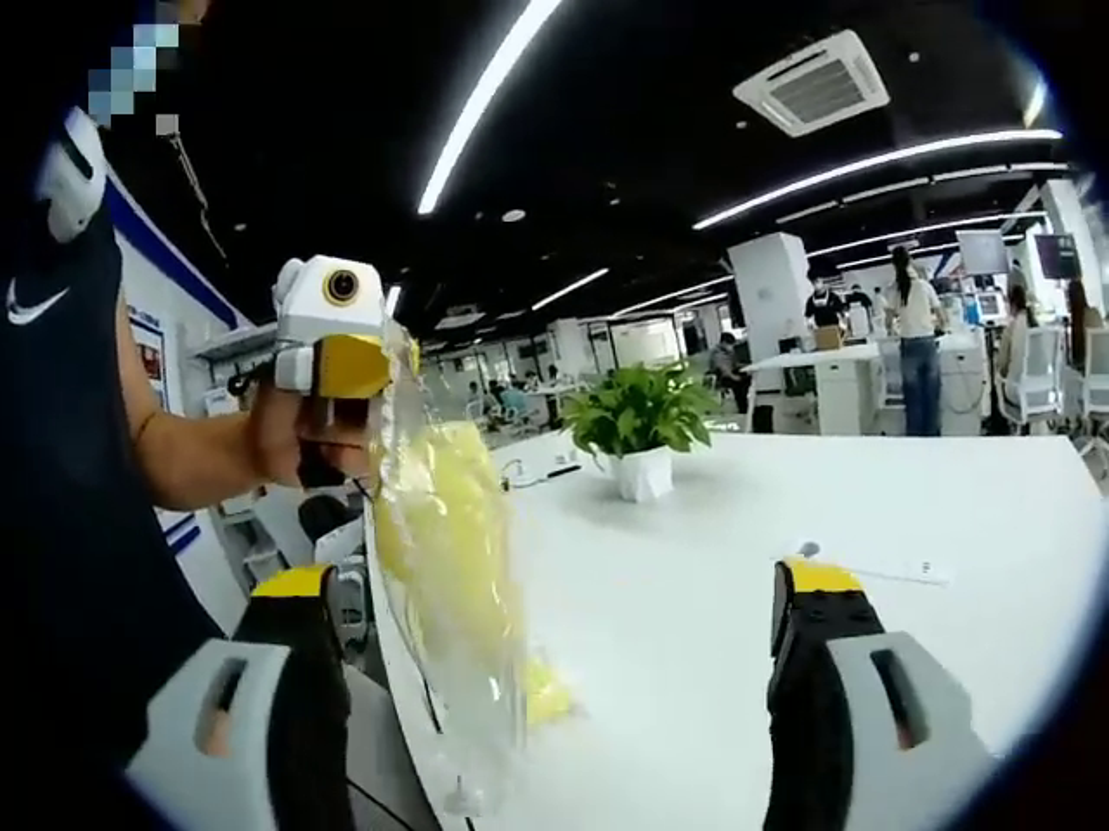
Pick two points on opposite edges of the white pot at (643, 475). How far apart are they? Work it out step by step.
Physical size ≈ 13.3 cm
Edges: (617, 482), (672, 471)
Size in the image = sqrt((672 - 617)^2 + (482 - 471)^2) = 56 px
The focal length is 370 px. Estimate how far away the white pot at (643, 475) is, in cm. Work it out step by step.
Depth = focal length * physical size / size in the image = 370 * 13.3 / 56 = 87.9 cm
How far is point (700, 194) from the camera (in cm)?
332.4
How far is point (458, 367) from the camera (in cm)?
563.4
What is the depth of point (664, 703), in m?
0.274
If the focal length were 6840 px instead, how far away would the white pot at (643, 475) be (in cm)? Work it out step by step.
Depth = focal length * physical size / size in the image = 6840 * 13.3 / 56 = 1624.5 cm
